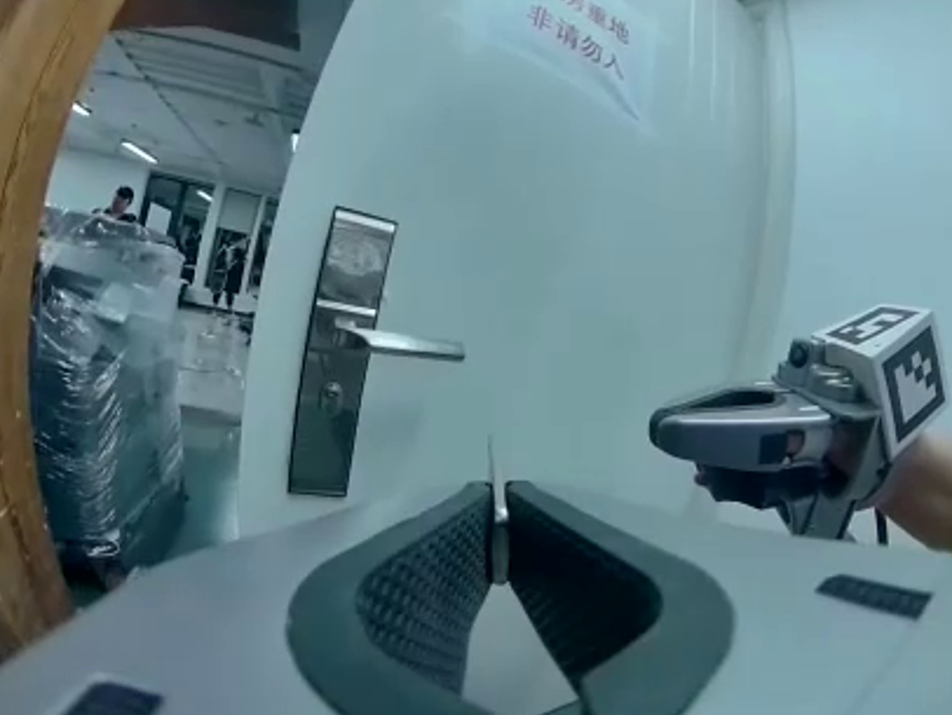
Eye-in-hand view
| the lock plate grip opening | 7 cm |
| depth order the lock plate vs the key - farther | The lock plate |
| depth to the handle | 34 cm |
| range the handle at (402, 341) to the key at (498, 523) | 27 cm |
